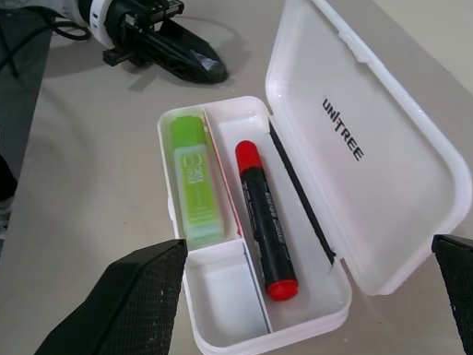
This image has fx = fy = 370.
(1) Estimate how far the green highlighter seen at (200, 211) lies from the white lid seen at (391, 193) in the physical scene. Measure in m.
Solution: They're about 0.114 meters apart.
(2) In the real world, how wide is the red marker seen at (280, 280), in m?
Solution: I'd put it at 0.017 meters.
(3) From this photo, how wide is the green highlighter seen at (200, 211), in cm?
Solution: 2.4 centimeters or so.
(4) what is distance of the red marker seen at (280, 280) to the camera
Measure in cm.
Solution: I'd estimate 19.3 centimeters.
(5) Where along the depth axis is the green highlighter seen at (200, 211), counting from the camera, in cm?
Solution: Somewhere near 22.3 centimeters.
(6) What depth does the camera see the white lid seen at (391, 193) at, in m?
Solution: I'd say 0.169 meters.
